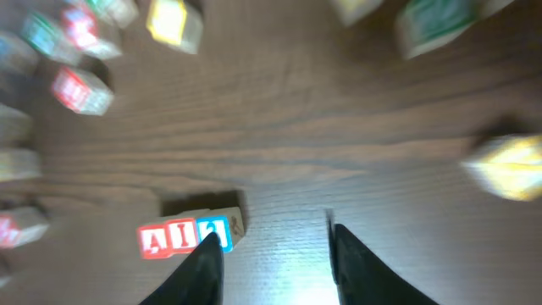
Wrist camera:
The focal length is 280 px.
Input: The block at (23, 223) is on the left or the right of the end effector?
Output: Left.
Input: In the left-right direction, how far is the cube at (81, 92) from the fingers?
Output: 18.0cm left.
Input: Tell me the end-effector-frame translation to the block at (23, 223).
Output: 27.4cm left; 12.8cm down; 16.8cm forward.
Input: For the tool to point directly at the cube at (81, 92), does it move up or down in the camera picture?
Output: Up.
